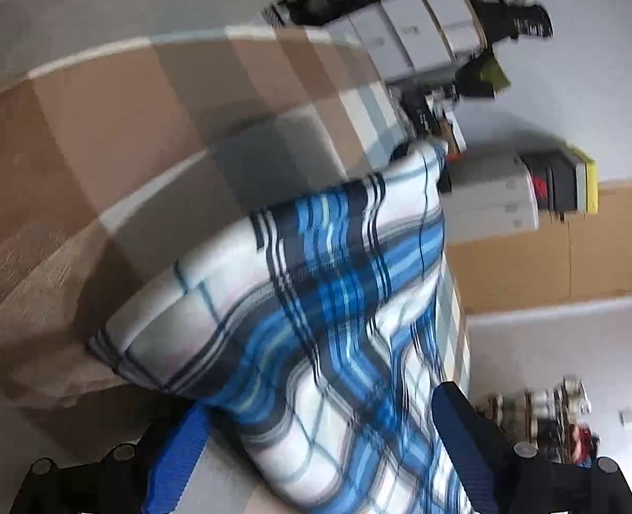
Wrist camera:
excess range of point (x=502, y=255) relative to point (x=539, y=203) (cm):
51.2
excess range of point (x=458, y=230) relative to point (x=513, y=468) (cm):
121.2
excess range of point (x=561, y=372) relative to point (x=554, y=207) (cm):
25.3
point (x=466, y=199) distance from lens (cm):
118.4
